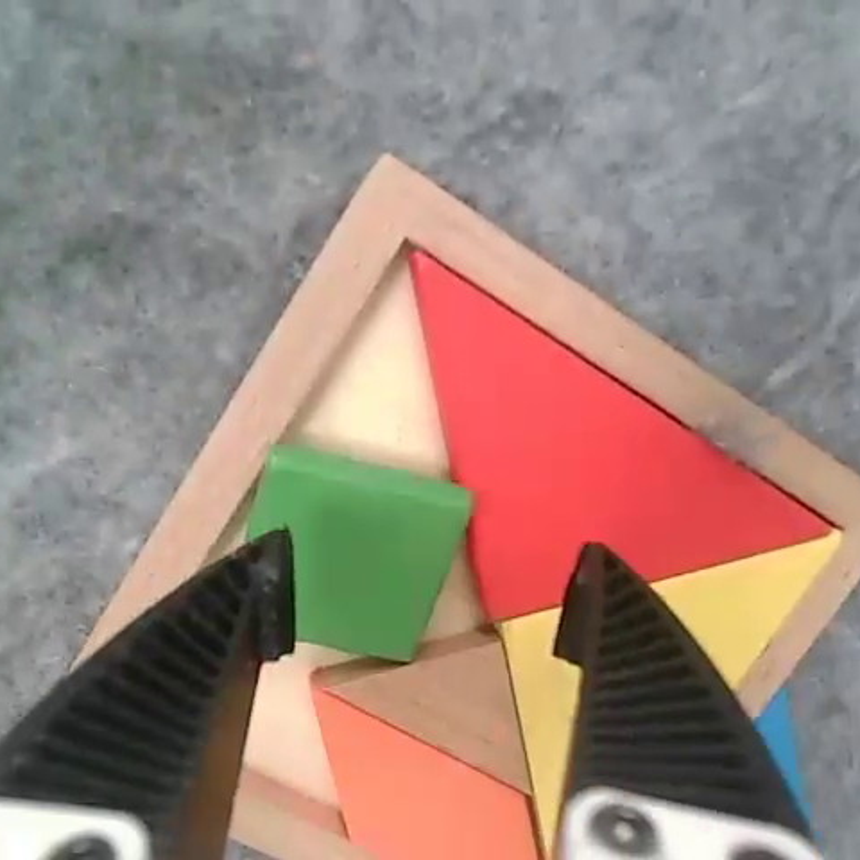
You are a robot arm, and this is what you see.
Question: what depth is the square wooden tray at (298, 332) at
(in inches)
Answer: 5.4 in

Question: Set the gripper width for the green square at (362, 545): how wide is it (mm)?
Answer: 36 mm

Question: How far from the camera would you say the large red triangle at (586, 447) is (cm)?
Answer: 14.4 cm

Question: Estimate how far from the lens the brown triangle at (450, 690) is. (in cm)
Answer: 15.0 cm

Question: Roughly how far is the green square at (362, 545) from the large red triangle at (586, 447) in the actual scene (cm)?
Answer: 4.3 cm

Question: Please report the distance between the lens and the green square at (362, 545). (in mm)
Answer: 140 mm

